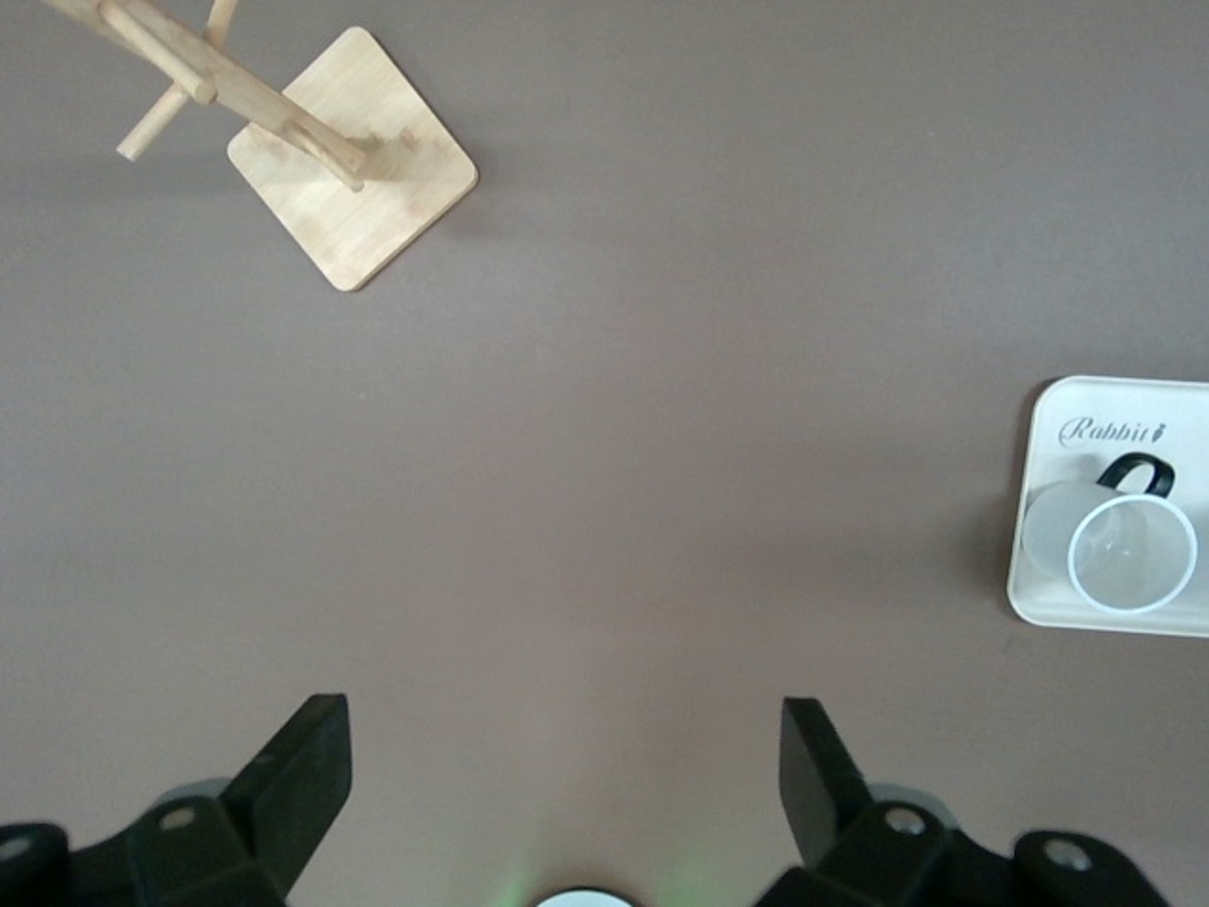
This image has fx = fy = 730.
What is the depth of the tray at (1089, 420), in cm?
64.7
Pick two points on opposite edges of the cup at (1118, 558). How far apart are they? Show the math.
Real size ~ 10.8 cm
Opposite edges: (1087, 482), (1141, 612)
Apparent size = sqrt((1141 - 1087)**2 + (612 - 482)**2) = 141 px
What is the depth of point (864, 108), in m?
0.601
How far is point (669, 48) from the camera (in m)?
0.602
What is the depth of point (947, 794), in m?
0.685
